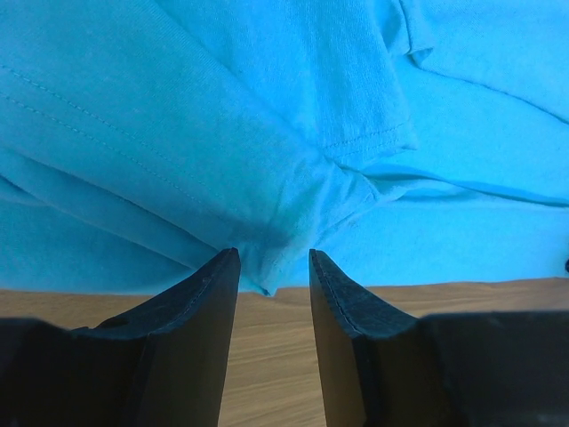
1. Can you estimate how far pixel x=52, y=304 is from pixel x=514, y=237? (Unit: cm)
approx. 33.3 centimeters
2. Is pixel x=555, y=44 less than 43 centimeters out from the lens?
yes
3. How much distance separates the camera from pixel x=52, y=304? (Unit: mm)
approx. 150 millimeters
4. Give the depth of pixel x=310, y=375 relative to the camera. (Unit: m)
approx. 0.266 meters
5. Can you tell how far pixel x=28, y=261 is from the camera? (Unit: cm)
approx. 12.5 centimeters
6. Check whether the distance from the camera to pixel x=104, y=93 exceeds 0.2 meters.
no
